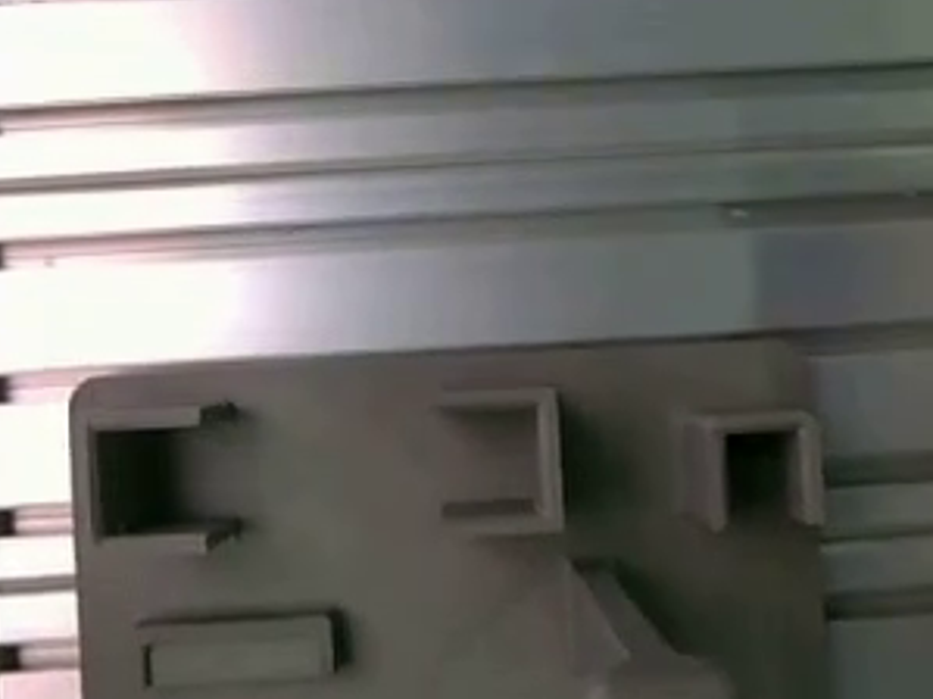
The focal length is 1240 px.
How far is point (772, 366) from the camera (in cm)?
36.6
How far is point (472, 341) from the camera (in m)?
0.369
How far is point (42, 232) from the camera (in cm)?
36.9
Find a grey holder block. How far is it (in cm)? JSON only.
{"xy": [747, 460], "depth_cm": 35.4}
